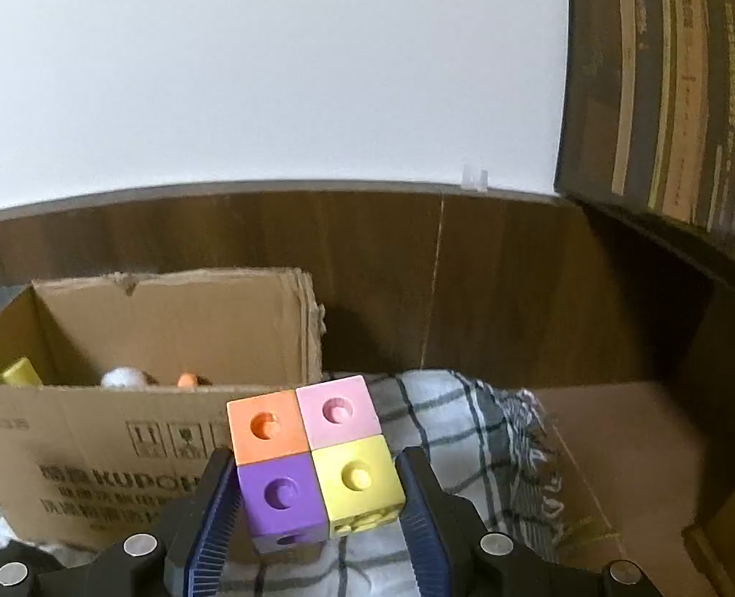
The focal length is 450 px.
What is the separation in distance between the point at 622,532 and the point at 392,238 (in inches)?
12.76

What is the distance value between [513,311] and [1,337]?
0.448 metres

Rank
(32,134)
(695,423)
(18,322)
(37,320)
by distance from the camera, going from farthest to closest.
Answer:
(695,423) > (32,134) > (37,320) > (18,322)

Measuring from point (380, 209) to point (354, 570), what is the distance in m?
0.275

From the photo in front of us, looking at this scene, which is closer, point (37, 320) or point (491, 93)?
point (37, 320)

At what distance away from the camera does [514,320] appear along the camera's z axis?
43.3 centimetres

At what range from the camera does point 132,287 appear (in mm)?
303

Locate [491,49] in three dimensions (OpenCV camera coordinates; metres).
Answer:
(0.120, -0.232, 0.359)

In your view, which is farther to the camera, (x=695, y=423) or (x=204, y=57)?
(x=695, y=423)

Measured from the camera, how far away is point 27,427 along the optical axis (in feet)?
0.583

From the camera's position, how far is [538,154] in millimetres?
410

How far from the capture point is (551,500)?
32.7 cm

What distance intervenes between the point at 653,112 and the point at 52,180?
565 millimetres

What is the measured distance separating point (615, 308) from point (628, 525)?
236mm

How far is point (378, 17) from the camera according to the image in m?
0.335

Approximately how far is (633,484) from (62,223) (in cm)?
57.8

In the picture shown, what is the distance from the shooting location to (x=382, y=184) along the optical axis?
0.378 m

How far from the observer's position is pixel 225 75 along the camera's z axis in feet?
1.103

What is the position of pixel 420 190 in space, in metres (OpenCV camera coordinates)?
(0.046, -0.092, 0.372)

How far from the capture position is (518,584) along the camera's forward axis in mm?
60

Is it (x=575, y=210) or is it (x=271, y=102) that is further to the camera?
(x=575, y=210)

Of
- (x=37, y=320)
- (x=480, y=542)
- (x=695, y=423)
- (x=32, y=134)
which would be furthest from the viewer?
(x=695, y=423)

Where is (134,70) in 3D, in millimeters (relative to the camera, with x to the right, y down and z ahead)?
(-195, -207, 316)
